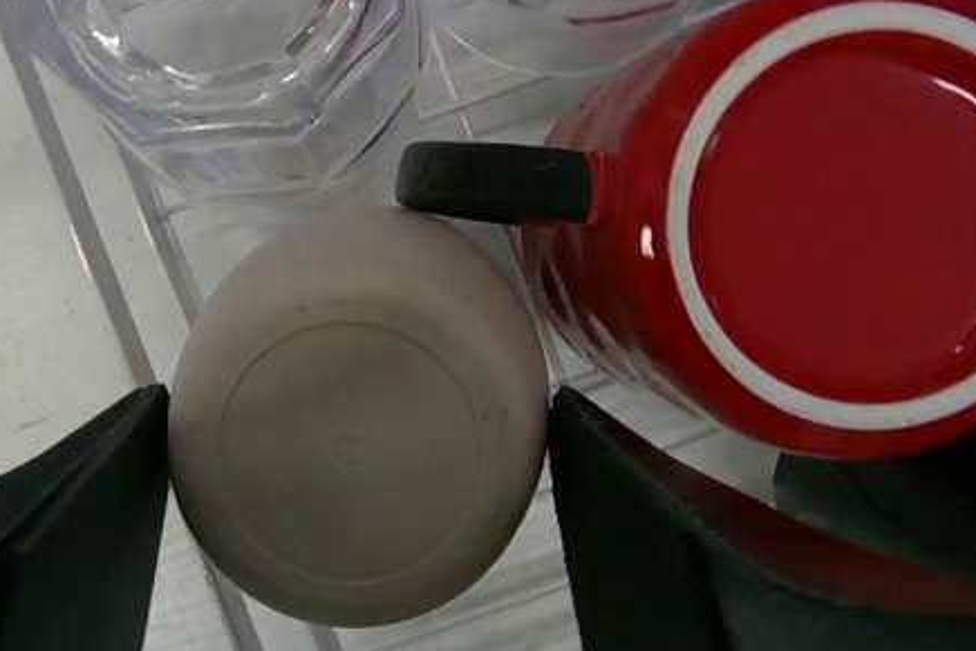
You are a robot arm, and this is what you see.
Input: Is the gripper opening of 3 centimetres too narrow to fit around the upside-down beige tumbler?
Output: Yes
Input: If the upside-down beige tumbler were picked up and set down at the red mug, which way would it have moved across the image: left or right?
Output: right
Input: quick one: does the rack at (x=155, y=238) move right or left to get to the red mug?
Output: right
